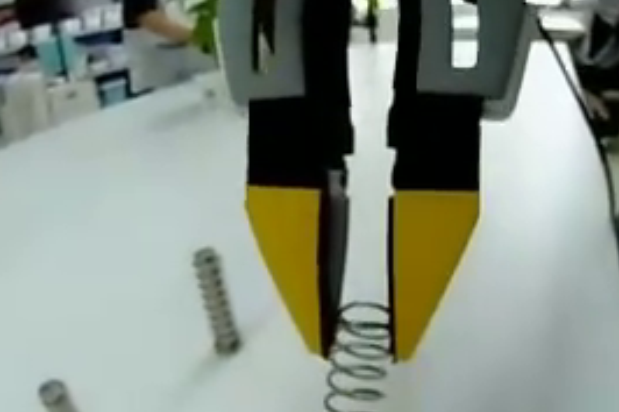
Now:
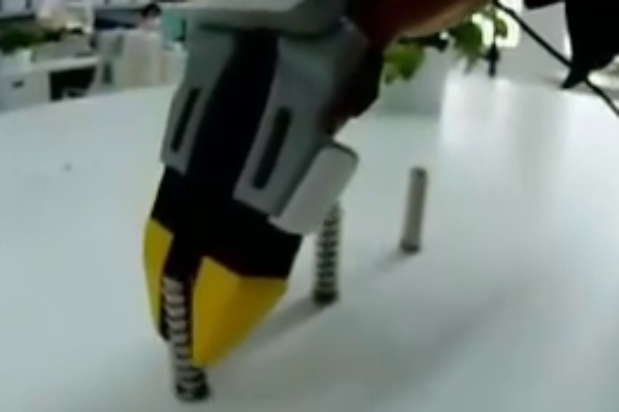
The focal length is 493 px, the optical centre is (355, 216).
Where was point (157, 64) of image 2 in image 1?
[42, 104]
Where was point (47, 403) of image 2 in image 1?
out of view
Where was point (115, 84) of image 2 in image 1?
[7, 136]
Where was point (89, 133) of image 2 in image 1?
out of view
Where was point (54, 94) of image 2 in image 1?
out of view
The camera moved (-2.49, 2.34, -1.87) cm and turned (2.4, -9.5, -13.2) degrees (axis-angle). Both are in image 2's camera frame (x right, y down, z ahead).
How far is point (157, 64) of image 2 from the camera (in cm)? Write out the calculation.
Match in image 1: (42, 104)
Lens distortion: too large to triangulate
Depth ≈ 270.2 cm
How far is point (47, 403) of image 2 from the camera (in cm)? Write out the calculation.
Match in image 1: out of view, so can't triangulate
Depth ≈ 17.4 cm
